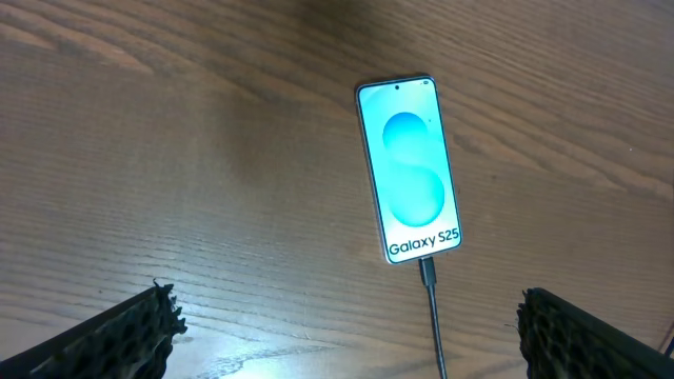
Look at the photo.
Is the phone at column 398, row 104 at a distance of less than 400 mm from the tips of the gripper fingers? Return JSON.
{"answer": true}
